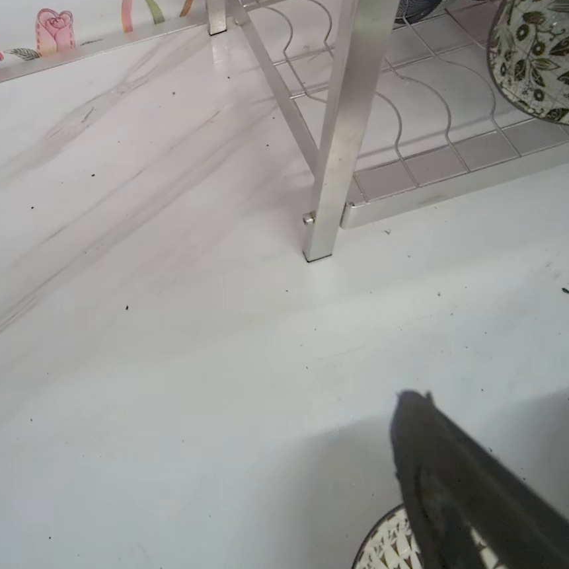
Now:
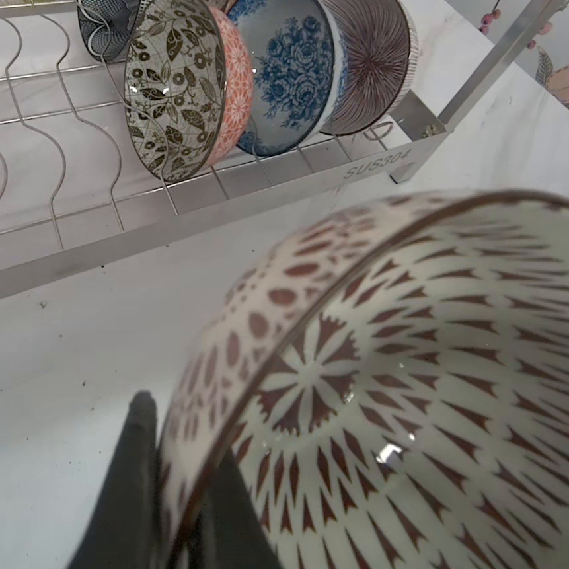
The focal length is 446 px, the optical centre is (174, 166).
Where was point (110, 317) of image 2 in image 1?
[450, 244]
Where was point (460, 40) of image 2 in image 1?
out of view
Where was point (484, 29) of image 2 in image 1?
out of view
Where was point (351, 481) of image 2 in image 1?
out of view
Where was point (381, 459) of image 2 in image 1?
out of view
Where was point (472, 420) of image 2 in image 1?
out of view
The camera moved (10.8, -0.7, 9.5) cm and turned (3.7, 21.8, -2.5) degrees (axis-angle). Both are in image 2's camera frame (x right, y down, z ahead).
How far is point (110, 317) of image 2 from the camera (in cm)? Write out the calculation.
Same point in image 1: (450, 244)
Lens distortion: small, but non-square pixels can throw off triangulation
Depth ≈ 28.6 cm
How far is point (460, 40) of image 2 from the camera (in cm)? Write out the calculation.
Same point in image 1: out of view, so can't triangulate
Depth ≈ 57.1 cm
